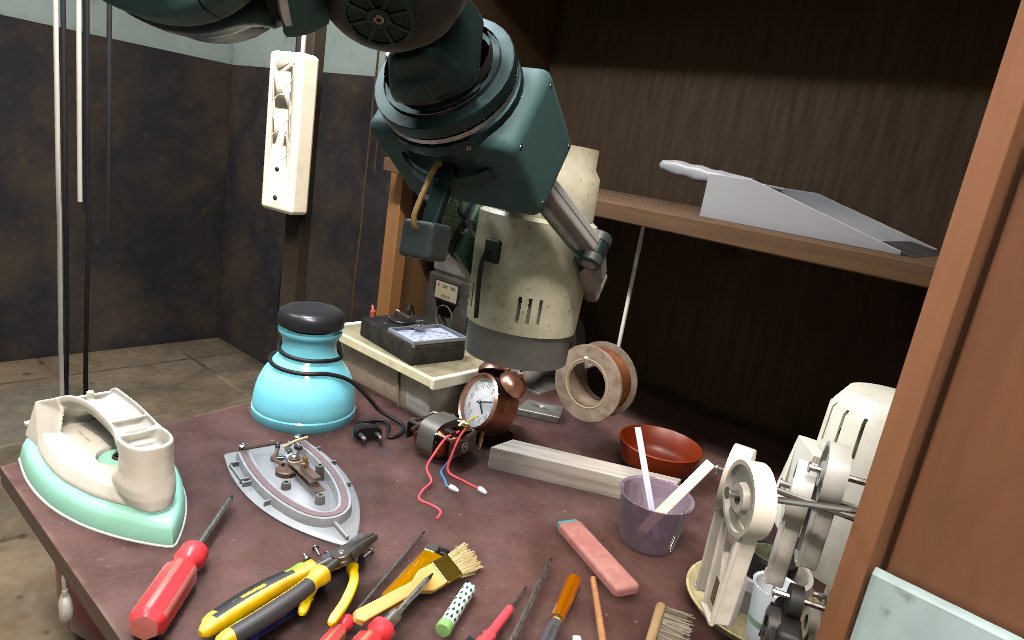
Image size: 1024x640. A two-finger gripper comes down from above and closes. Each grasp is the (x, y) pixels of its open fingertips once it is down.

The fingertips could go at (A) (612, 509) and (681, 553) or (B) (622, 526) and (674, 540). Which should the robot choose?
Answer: A

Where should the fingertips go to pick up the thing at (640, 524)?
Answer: [[603, 521], [693, 549]]

